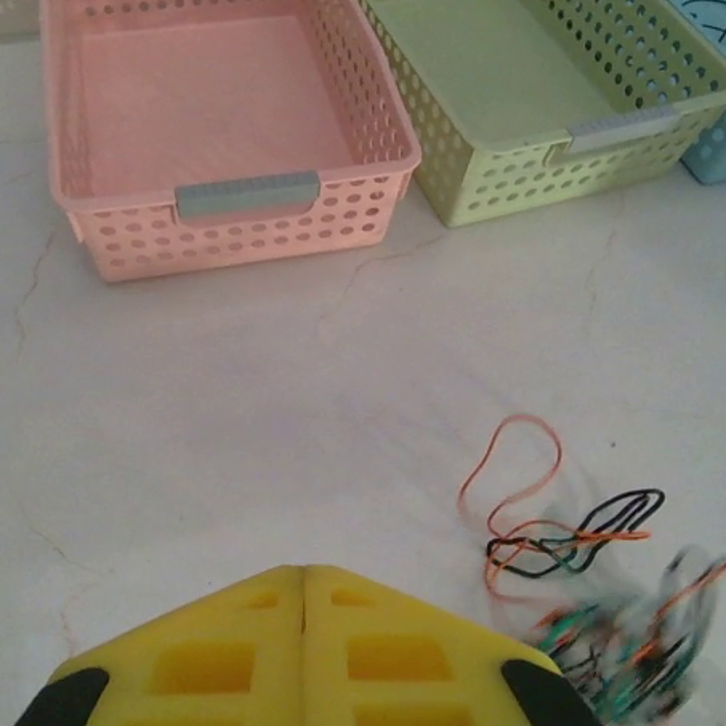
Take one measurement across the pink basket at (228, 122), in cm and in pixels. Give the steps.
Physical size: about 20.9 cm
Edges: (52, 132), (402, 110)
Apparent size = sqrt((402 - 52)^2 + (132 - 110)^2) = 351 px
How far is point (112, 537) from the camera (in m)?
0.330
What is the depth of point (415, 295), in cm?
41.4
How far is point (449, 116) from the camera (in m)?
0.381
